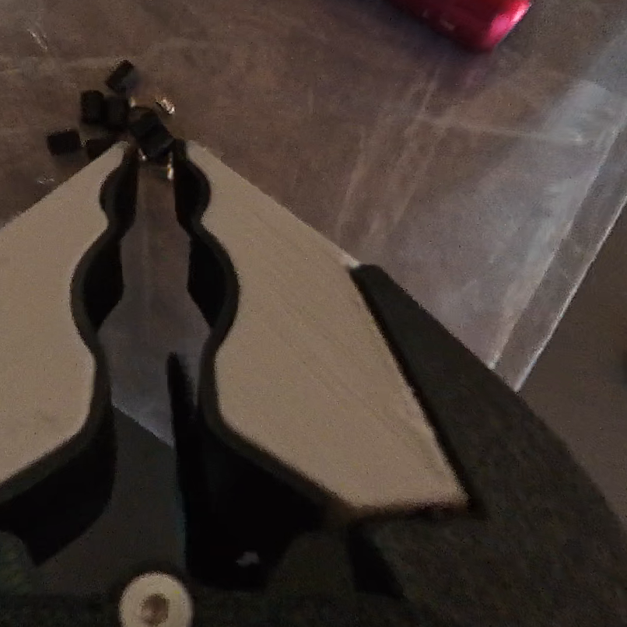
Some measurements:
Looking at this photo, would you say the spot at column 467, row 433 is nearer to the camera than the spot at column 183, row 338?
yes
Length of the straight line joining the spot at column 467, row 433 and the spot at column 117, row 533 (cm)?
Approximately 10.3 cm.
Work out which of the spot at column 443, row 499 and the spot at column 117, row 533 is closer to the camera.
It's the spot at column 443, row 499.
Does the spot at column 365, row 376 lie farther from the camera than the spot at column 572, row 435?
no
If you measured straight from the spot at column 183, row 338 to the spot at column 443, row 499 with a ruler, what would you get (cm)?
9.5 cm or so.
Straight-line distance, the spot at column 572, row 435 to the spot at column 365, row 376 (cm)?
Roughly 9.7 cm in a straight line.
